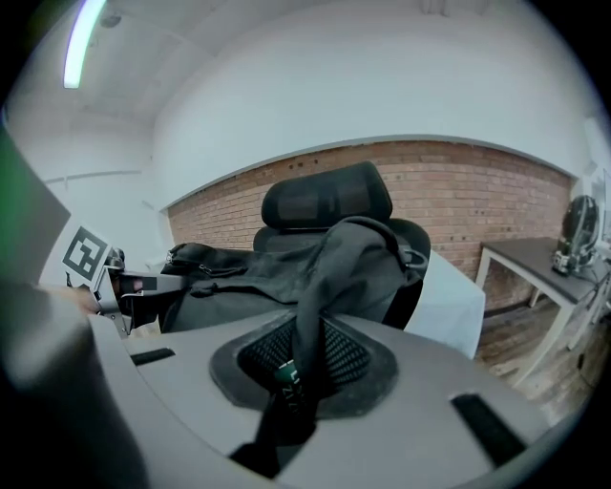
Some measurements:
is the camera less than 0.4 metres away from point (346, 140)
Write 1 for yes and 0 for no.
0
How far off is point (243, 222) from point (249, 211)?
Around 0.121 metres.
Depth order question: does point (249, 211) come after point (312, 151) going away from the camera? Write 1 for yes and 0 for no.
1
